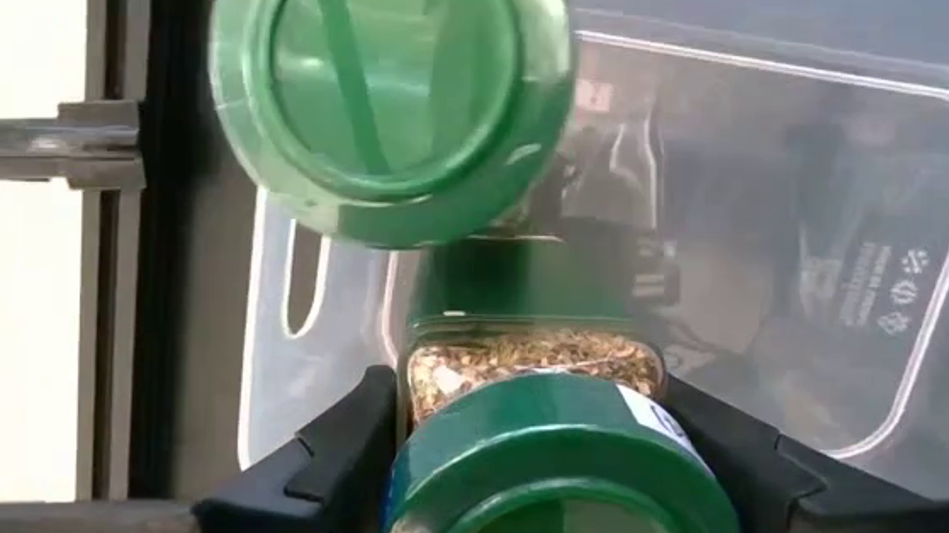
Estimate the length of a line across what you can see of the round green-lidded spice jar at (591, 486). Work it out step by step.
Physical span ≈ 4.0 cm
Edge pixels: (391, 486), (718, 486)
Apparent span = 718 − 391 = 327 px
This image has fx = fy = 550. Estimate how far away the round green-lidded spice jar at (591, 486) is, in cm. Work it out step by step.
Depth = focal length × physical span ÷ apparent span = 550 × 4.0 ÷ 327 = 6.7 cm
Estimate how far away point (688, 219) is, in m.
0.176
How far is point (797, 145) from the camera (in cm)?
16.8
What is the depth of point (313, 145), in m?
0.067
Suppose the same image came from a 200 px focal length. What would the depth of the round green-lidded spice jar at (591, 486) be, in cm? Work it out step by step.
Depth = focal length × physical span ÷ apparent span = 200 × 4.0 ÷ 327 = 2.4 cm
